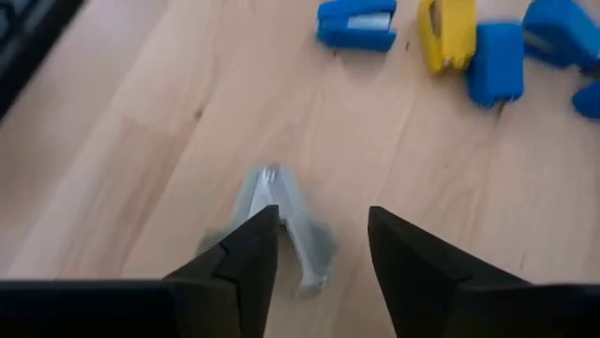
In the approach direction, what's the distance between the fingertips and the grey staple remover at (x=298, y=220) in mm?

14 mm

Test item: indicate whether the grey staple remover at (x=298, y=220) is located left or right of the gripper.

left

